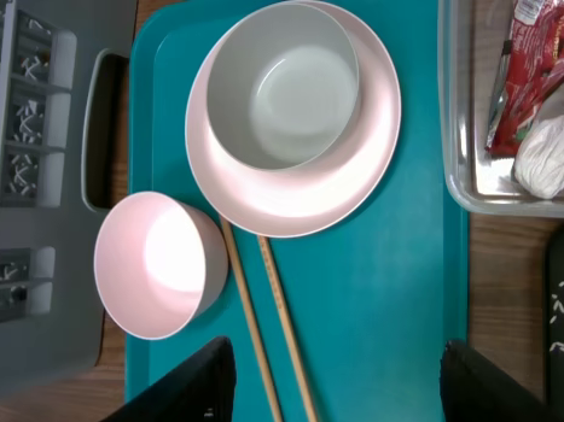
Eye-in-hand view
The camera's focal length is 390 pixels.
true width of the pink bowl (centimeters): 12
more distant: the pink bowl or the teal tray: pink bowl
